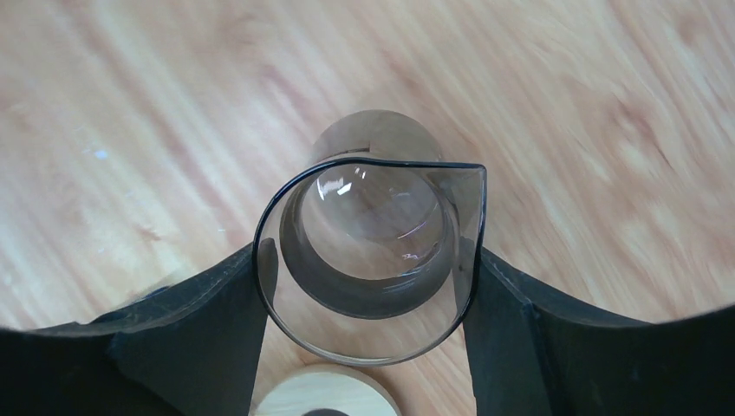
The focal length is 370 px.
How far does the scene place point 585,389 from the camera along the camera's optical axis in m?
0.060

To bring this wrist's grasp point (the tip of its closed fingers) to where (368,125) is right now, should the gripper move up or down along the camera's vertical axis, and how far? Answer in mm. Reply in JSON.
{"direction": "up", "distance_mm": 72}

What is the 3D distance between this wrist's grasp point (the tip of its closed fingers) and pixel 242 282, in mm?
49

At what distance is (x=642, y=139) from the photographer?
263 mm

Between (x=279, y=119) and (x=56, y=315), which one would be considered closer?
(x=279, y=119)

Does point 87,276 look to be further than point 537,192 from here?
Yes

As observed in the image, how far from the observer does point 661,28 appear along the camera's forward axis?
10.02 inches

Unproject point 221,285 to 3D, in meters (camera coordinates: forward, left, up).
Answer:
(0.097, 0.037, -0.021)

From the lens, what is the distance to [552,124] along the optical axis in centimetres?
26.7

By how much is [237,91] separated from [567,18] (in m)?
0.244

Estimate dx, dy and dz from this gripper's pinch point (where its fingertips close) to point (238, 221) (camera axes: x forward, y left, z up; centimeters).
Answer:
(14.4, 9.3, 0.6)

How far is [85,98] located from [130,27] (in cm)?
6.7

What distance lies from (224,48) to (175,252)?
165 mm

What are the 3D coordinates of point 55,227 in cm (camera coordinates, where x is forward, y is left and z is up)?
(30.6, 25.6, -1.8)

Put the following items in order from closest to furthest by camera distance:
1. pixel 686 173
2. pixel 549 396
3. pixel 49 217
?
1. pixel 549 396
2. pixel 686 173
3. pixel 49 217

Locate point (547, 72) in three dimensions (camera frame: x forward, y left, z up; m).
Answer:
(0.263, -0.131, 0.095)

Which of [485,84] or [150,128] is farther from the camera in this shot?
[150,128]

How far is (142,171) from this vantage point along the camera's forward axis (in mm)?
295

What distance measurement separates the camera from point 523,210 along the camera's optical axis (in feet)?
0.901

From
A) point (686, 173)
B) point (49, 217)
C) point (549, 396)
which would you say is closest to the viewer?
point (549, 396)

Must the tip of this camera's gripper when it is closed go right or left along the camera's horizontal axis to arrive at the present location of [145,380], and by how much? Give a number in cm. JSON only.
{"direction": "left", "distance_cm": 3.2}

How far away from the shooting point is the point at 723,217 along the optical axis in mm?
264

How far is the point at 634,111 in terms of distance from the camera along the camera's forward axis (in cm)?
26.1

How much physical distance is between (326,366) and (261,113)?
0.200 meters

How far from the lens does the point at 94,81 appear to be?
0.290m

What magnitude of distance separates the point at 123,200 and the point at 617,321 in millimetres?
334

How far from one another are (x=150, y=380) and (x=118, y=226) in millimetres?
288
